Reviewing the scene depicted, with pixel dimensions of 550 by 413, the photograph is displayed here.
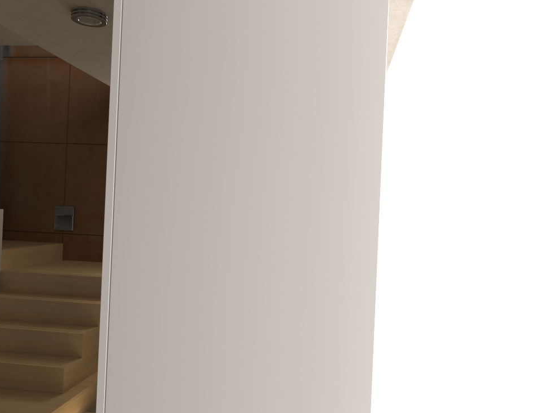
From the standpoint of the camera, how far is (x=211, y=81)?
1081 mm

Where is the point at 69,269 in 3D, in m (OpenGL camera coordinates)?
(-1.92, -0.59, -4.65)

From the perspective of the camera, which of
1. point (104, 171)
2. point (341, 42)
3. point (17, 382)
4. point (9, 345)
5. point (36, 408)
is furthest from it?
point (104, 171)

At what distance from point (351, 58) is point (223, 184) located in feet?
1.24

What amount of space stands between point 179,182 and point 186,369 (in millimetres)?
406

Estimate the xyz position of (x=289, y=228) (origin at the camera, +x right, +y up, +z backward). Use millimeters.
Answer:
(32, -46, -1058)

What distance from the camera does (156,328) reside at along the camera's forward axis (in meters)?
1.09

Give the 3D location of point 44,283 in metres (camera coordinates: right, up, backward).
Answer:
(-2.00, -0.67, -4.31)

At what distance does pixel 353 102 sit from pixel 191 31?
0.39 metres

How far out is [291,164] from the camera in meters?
1.06

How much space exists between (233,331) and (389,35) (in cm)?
214

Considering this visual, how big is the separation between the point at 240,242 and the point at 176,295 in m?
0.18

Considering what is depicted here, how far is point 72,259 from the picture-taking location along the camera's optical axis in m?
5.34

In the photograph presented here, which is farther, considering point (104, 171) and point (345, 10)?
point (104, 171)

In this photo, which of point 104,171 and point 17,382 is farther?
point 104,171

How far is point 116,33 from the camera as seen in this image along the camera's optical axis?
111 cm

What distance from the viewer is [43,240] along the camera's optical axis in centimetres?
539

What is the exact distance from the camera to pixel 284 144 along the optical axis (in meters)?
1.06

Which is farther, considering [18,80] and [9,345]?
[18,80]

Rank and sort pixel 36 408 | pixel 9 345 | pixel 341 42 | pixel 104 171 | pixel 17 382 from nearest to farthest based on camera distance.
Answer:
pixel 341 42 → pixel 36 408 → pixel 17 382 → pixel 9 345 → pixel 104 171

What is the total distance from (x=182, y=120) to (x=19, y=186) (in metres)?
5.05

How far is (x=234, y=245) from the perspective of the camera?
1070 millimetres

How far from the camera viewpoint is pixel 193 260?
3.55 feet
